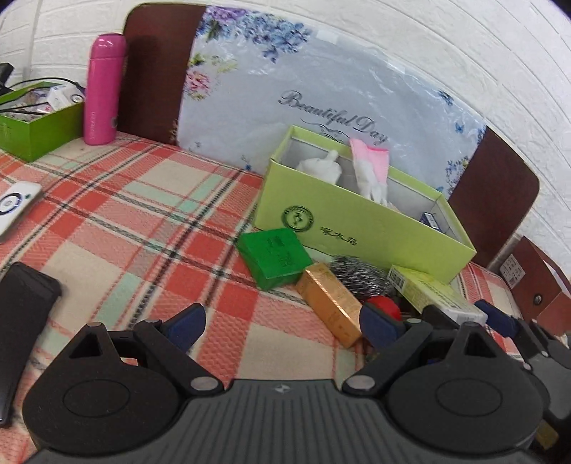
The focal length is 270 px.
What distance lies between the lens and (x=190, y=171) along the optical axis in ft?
1.186

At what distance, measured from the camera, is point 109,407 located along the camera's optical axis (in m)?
0.043

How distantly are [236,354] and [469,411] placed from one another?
0.182 m

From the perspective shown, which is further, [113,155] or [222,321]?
[113,155]

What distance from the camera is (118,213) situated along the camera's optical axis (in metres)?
0.255

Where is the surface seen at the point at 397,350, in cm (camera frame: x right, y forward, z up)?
(3.6, 7.3, -3.4)

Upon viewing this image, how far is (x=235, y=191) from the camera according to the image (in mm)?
355

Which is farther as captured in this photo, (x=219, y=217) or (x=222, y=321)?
(x=219, y=217)

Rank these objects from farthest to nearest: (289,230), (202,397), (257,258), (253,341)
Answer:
(289,230)
(257,258)
(253,341)
(202,397)

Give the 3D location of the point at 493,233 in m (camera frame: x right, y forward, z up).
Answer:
(0.437, 0.421, 0.018)

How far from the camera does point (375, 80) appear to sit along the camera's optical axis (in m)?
0.316

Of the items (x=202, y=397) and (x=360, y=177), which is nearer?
(x=202, y=397)

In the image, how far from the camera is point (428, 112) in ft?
1.069

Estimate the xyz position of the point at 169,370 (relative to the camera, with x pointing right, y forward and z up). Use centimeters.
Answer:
(-3.1, 6.2, -3.6)

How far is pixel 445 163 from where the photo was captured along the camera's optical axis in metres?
0.365

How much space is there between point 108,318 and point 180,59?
384 mm

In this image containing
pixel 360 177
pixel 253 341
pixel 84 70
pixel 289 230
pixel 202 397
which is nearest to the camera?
pixel 202 397

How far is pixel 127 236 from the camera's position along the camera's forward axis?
0.239 meters

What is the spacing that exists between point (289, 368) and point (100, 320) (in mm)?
160

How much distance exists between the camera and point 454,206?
0.410 meters

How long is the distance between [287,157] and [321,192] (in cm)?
16.4

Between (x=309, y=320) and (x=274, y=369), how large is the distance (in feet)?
0.207

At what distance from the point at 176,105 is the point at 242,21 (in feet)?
0.578
